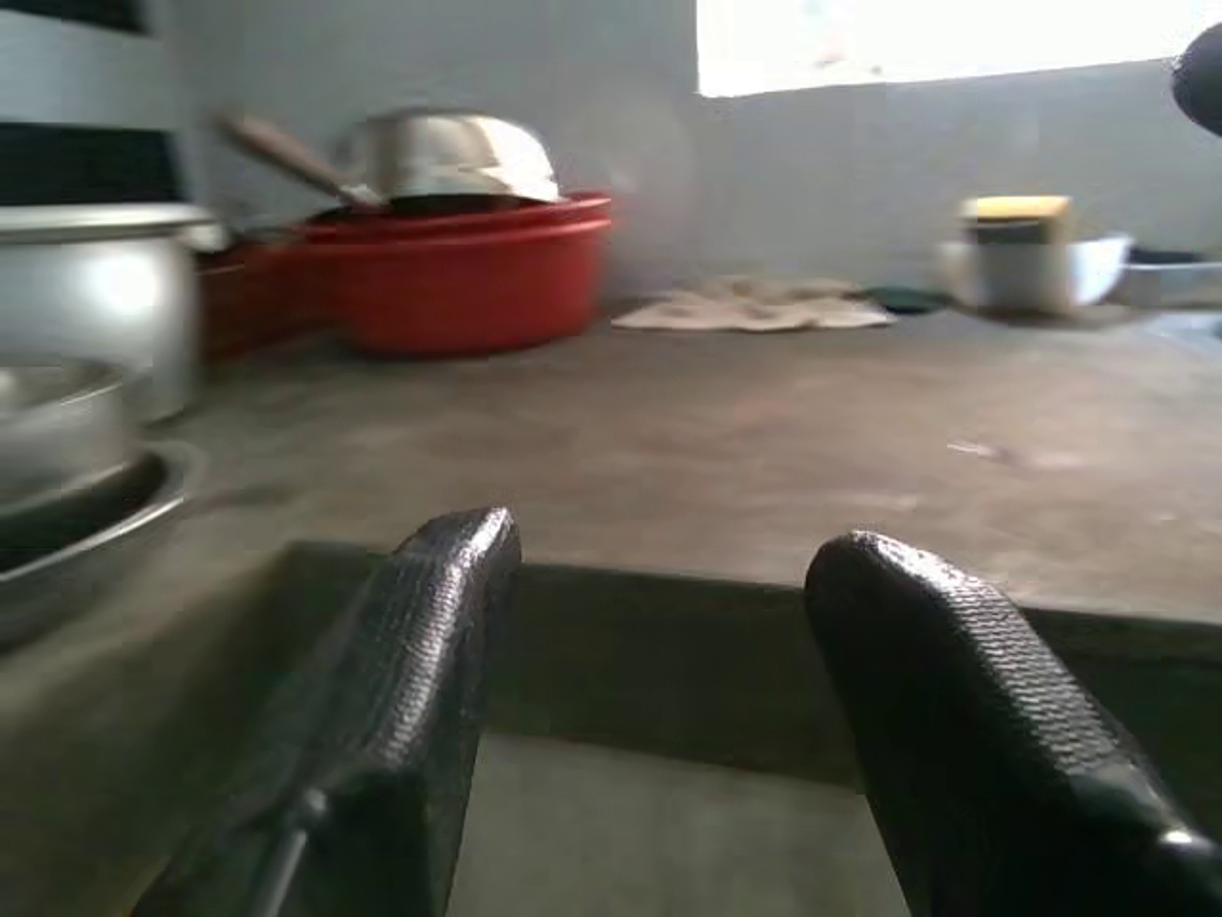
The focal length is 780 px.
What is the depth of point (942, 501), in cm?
30.5
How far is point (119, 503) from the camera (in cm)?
26.3
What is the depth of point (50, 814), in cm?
22.2
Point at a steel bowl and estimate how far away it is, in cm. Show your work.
Pixel: (413, 151)
Opposite edges: (337, 151), (548, 156)
Size in pixels = √((548 − 337)² + (156 − 151)²) = 211 px
Actual size ≈ 17.2 cm
Depth = focal length × actual size ÷ size in pixels = 780 × 17.2 ÷ 211 = 63.6 cm
